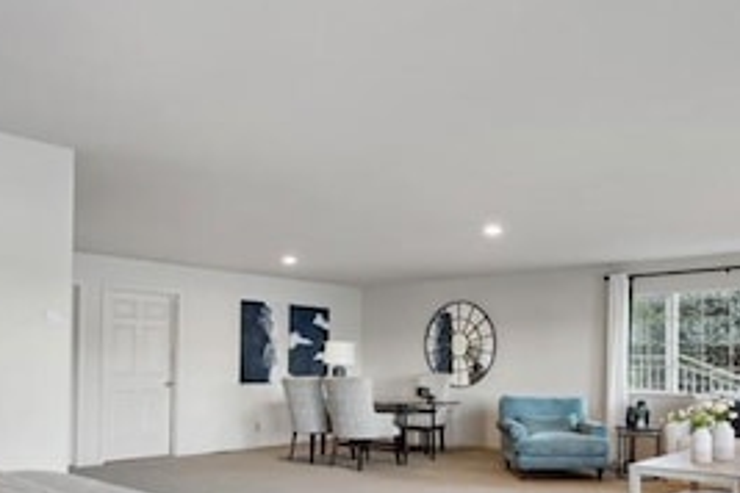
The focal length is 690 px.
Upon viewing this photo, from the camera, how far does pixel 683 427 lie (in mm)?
5610

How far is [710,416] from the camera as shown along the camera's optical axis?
4638 mm

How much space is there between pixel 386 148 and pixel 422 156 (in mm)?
246

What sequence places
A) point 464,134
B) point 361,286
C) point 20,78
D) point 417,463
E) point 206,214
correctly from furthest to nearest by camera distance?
1. point 361,286
2. point 417,463
3. point 206,214
4. point 464,134
5. point 20,78

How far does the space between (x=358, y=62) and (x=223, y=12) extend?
1.87 feet

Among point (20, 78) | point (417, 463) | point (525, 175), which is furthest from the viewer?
point (417, 463)

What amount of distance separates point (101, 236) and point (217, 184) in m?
2.34

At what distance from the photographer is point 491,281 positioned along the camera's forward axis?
29.0ft

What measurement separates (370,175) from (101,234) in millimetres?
3086

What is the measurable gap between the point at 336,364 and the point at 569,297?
296cm

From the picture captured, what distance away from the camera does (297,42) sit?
8.94 feet

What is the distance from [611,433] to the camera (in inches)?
271

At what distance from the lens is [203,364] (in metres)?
8.16

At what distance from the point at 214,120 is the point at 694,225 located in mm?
4045

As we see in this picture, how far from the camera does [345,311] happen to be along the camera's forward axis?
985 cm

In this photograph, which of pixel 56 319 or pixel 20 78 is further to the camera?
pixel 56 319

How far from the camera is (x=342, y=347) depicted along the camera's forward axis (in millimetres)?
8372

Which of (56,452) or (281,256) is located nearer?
(56,452)

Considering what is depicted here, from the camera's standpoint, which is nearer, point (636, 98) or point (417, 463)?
point (636, 98)

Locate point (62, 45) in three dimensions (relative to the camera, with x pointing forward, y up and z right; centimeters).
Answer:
(280, 70, -112)

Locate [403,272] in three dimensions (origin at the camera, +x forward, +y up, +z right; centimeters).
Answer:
(875, -41, 44)

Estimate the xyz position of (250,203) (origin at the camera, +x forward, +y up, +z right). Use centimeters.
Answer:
(520, 25, -85)

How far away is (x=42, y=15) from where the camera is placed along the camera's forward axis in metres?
2.59
